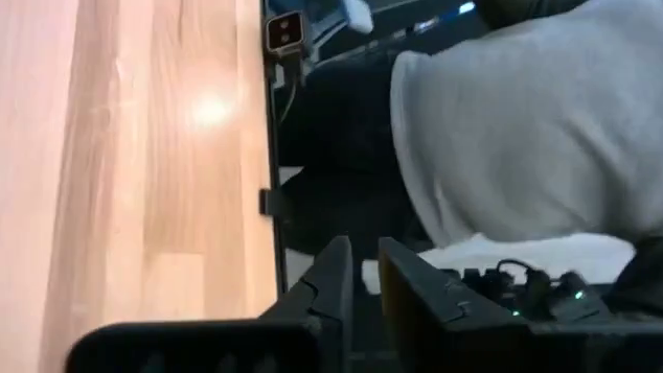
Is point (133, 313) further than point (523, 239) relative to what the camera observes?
No

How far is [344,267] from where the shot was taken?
81 millimetres

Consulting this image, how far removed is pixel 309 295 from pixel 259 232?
0.253 m

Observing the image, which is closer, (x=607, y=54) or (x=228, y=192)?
(x=228, y=192)

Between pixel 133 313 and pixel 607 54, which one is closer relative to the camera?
pixel 133 313

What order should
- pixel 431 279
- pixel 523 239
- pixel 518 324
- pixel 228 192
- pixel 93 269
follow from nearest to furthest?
pixel 518 324 < pixel 431 279 < pixel 93 269 < pixel 228 192 < pixel 523 239

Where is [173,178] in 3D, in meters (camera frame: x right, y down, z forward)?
(-0.110, -0.006, 0.234)

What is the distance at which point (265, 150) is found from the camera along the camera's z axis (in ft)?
1.138

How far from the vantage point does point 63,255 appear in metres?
0.163

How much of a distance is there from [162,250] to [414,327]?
0.618ft

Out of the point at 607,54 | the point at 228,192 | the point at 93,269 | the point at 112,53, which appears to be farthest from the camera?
the point at 607,54

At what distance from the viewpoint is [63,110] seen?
6.95 inches

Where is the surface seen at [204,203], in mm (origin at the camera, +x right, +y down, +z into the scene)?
(-97, 13, 258)

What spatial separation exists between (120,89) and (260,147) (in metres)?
0.146

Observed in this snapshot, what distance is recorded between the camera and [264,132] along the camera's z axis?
352 mm

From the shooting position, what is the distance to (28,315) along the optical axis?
14.6 centimetres

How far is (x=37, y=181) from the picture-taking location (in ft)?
0.521

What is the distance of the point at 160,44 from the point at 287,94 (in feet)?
0.501

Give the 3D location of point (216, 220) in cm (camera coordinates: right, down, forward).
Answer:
(-9.0, 2.7, 26.5)

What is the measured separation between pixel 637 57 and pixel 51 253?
0.610m

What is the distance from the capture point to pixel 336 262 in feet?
0.274

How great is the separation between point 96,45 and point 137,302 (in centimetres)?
15.4

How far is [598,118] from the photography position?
439 mm
